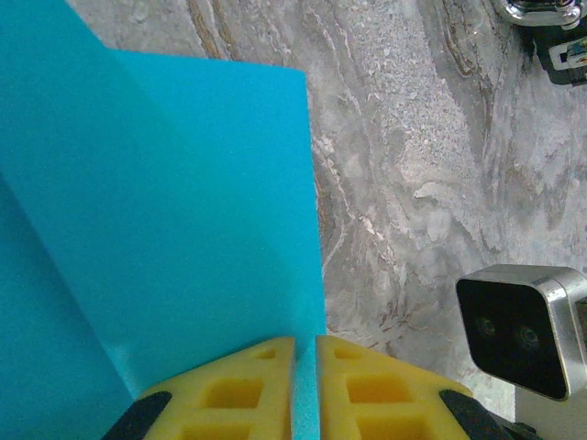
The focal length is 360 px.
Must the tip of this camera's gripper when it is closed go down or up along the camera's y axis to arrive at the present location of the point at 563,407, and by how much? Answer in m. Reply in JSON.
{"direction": "down", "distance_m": 0.037}

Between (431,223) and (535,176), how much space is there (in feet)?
0.597

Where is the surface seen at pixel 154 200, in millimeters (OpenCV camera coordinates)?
(-27, -4, 68)

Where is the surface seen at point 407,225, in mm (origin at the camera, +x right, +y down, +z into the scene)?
(44, 2, 144)

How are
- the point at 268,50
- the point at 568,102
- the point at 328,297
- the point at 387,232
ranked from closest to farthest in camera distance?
the point at 268,50 < the point at 328,297 < the point at 387,232 < the point at 568,102

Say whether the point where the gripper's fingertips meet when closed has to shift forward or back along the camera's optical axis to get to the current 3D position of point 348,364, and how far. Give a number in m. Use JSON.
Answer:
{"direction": "back", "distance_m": 0.020}

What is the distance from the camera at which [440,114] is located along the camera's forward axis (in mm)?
161

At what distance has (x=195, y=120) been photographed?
73mm

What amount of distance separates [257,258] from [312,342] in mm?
33

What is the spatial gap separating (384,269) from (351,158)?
4.5 centimetres

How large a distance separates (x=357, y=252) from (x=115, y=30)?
9.0 cm

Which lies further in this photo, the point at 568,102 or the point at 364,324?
the point at 568,102

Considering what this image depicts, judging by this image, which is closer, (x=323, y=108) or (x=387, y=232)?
(x=323, y=108)

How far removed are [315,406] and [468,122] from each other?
15.6 cm

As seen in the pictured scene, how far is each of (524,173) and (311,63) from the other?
0.744ft

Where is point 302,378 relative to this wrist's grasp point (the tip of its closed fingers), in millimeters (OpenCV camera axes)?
(0, 8, 5)

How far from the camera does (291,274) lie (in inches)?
3.74

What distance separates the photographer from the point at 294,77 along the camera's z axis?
9.3 centimetres

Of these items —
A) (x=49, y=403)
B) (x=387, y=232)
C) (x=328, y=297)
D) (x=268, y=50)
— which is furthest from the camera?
(x=387, y=232)

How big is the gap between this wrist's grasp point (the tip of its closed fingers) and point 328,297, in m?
0.023

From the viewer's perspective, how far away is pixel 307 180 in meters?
0.098

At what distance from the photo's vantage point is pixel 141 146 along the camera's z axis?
65 millimetres

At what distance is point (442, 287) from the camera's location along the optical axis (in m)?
0.170

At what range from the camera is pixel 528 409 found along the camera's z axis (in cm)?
15.2

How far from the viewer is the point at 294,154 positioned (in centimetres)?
9.4

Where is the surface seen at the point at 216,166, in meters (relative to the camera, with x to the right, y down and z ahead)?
(-0.017, -0.012, 0.077)

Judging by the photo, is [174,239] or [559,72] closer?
[174,239]
